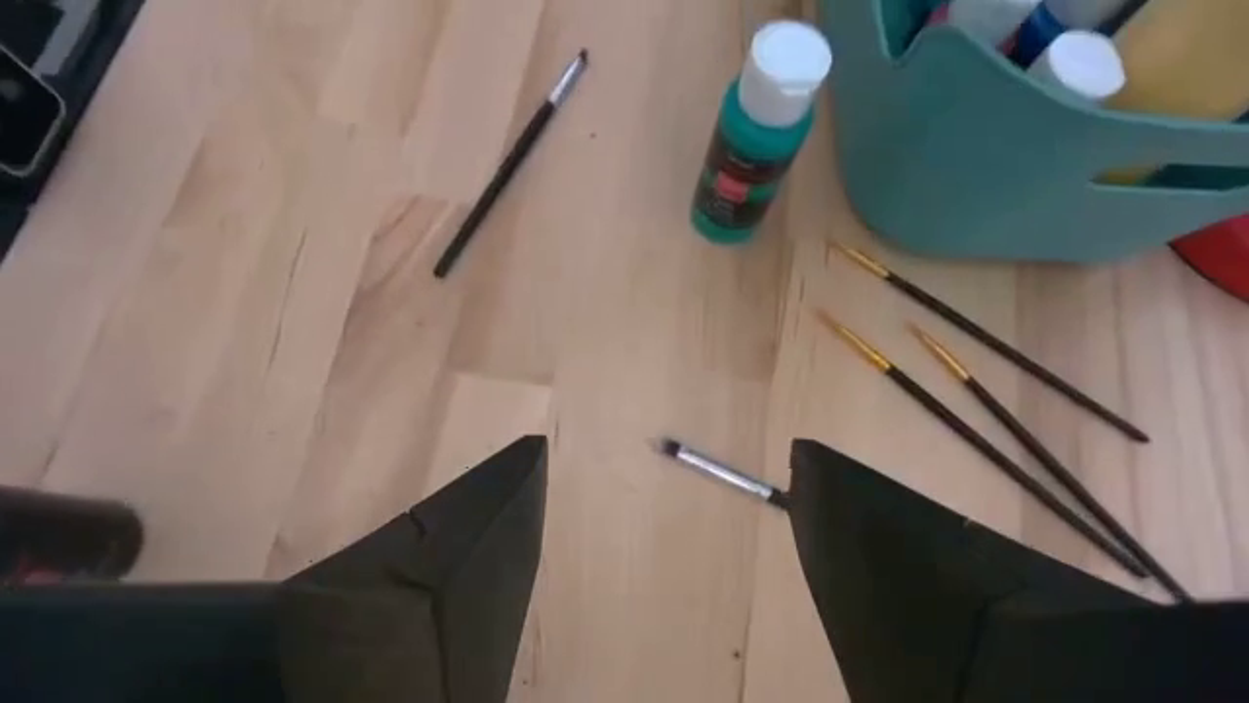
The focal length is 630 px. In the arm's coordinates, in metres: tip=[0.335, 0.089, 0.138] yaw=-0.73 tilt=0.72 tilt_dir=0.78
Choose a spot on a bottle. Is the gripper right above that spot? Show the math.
Bottle: at (769, 96)
Going straight down, the gripper lands at: (626, 536)
Error right in the image ~ 0.042 m
Error up in the image ~ 0.132 m
Image right, in the arm's axes = (cos(yaw), sin(yaw)) = (cos(-0.73), sin(-0.73)) = (0.745, -0.667)
Image up, in the arm's axes = (-sin(yaw), cos(yaw)) = (0.667, 0.745)
Move = error right * image right + error up * image up = 0.042 * (0.745, -0.667) + 0.132 * (0.667, 0.745) = (0.119, 0.070) m
Target = tip + move = (0.335, 0.089) + (0.119, 0.070) = (0.454, 0.159) m
Distance to move = sqrt(0.119**2 + 0.070**2) = 0.138 m
Lined up (within 0.02 m)? 0.138 >= 0.02, so no
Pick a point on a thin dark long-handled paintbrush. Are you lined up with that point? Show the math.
Thin dark long-handled paintbrush: at (933, 407)
Going straight down, the gripper lands at: (626, 536)
Error right in the image ~ 0.133 m
Error up in the image ~ 0.054 m
Image right, in the arm's axes = (cos(yaw), sin(yaw)) = (cos(-0.73), sin(-0.73)) = (0.745, -0.667)
Image up, in the arm's axes = (-sin(yaw), cos(yaw)) = (0.667, 0.745)
Move = error right * image right + error up * image up = 0.133 * (0.745, -0.667) + 0.054 * (0.667, 0.745) = (0.135, -0.048) m
Target = tip + move = (0.335, 0.089) + (0.135, -0.048) = (0.470, 0.041) m
Distance to move = sqrt(0.135**2 + (-0.048)**2) = 0.143 m
Lined up (within 0.02 m)? 0.143 >= 0.02, so no
